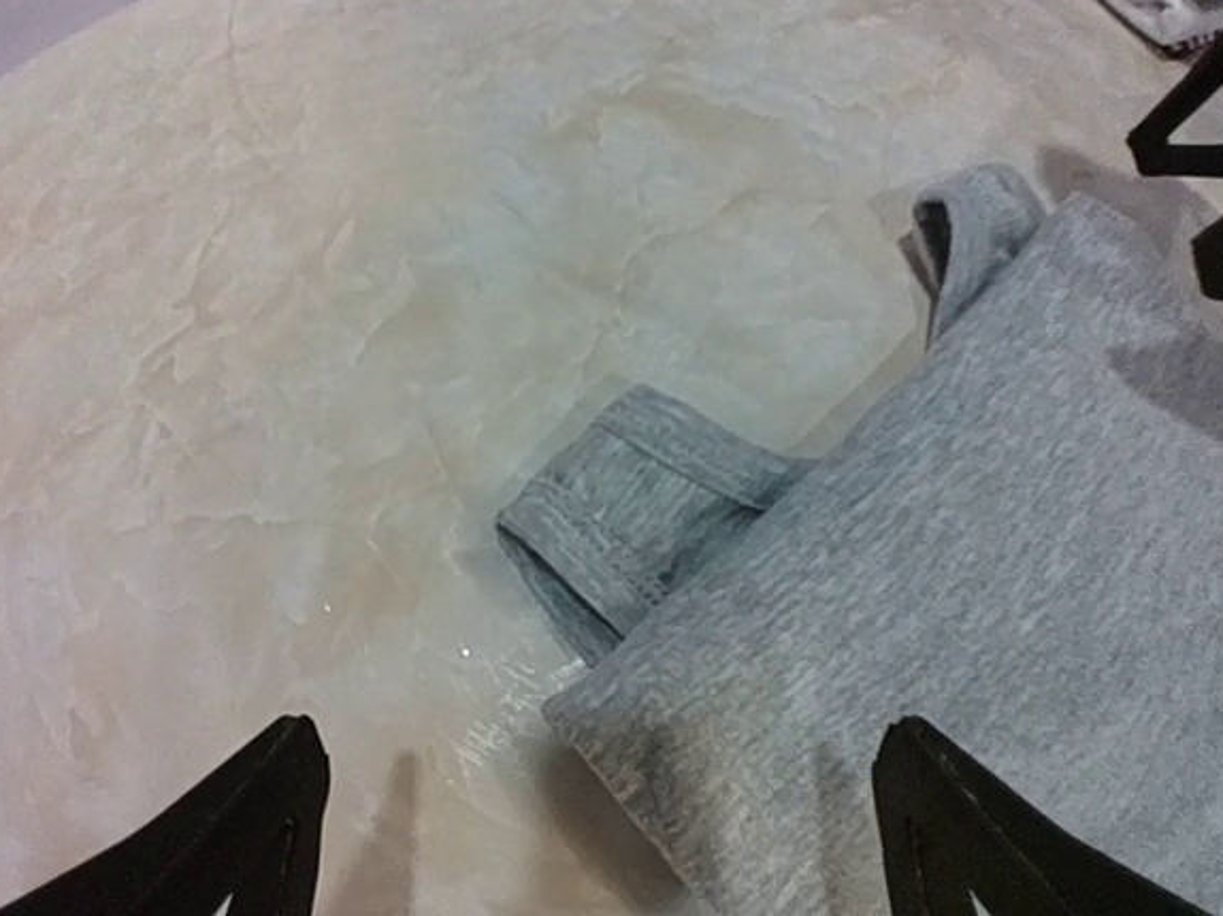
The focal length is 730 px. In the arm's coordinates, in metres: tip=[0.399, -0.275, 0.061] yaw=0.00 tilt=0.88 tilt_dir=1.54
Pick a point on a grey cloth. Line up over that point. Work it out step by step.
Grey cloth: at (1032, 559)
Going straight down, the gripper lands at: (593, 755)
Offset right in the picture ≈ 0.109 m
Offset up in the picture ≈ 0.038 m
Picture right, in the arm's axes = (cos(yaw), sin(yaw)) = (cos(0.00), sin(0.00)) = (1.000, 0.000)
Picture up, in the arm's axes = (-sin(yaw), cos(yaw)) = (0.000, 1.000)
Move = offset right · picture right + offset up · picture up = 0.109 · (1.000, 0.000) + 0.038 · (0.000, 1.000) = (0.109, 0.038) m
New position = tip + move = (0.399, -0.275) + (0.109, 0.038) = (0.508, -0.237) m
Distance to move = √(0.109² + 0.038²) = 0.115 m
Lined up already (within 0.02 m)? 0.115 ≥ 0.02, so no
